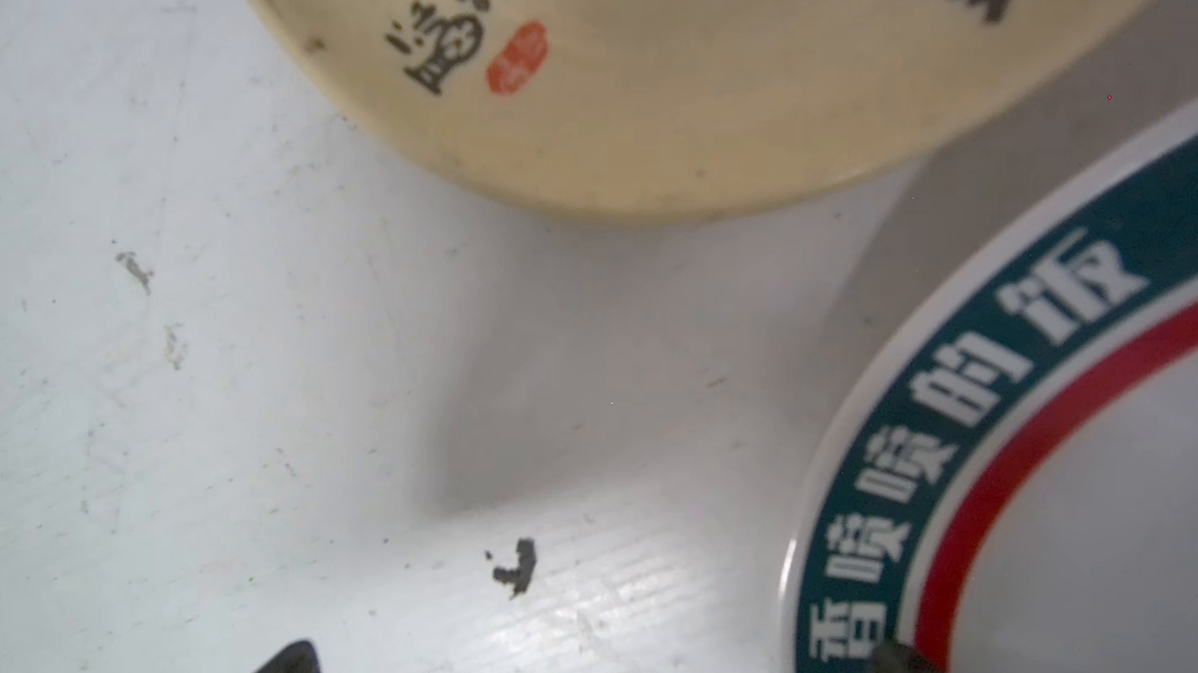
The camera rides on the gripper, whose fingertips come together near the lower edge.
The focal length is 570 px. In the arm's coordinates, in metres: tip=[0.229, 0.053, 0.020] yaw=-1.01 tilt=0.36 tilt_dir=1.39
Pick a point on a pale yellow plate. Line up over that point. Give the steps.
Pale yellow plate: pixel (643, 34)
Going straight down, the gripper lands at: (605, 605)
Error right in the picture ≈ 0.006 m
Error up in the picture ≈ 0.096 m
Picture right, in the arm's axes = (cos(yaw), sin(yaw)) = (cos(-1.01), sin(-1.01)) = (0.532, -0.847)
Picture up, in the arm's axes = (-sin(yaw), cos(yaw)) = (0.847, 0.532)
Move = error right · picture right + error up · picture up = 0.006 · (0.532, -0.847) + 0.096 · (0.847, 0.532) = (0.085, 0.046) m
Target = tip + move = (0.229, 0.053) + (0.085, 0.046) = (0.314, 0.099) m
Length of the move = √(0.085² + 0.046²) = 0.097 m
Already lined up (within 0.02 m)? 0.097 ≥ 0.02, so no
